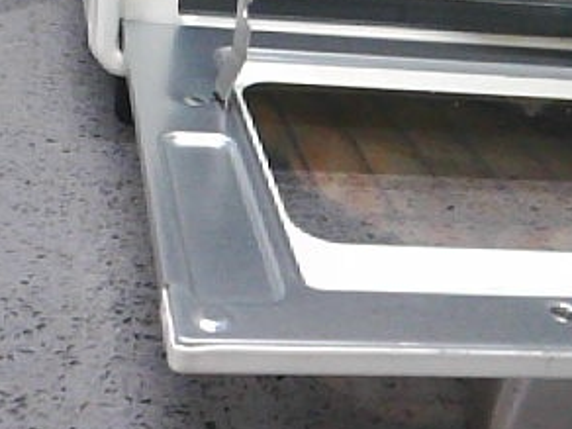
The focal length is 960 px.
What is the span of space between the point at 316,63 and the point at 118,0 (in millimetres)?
66

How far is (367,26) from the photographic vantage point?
1.101ft

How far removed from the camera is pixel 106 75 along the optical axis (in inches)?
14.80

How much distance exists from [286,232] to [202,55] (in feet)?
0.304

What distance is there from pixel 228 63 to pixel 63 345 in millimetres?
92

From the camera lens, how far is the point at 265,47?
31.1cm

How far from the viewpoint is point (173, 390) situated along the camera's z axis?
217 mm

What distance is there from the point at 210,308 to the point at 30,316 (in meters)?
0.071

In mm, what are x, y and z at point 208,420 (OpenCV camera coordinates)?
(-17, 45, 210)

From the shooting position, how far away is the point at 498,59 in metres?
0.332

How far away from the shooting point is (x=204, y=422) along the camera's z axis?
20.9 cm

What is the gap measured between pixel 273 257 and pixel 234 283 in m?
0.014

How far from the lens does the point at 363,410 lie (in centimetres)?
21.9

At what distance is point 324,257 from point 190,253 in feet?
0.093

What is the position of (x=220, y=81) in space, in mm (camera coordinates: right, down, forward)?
(-18, -36, 264)

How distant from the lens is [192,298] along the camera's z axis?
0.605 ft

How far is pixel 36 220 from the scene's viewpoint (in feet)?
0.900

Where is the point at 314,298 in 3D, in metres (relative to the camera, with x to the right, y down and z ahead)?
(0.006, 0.017, 0.192)
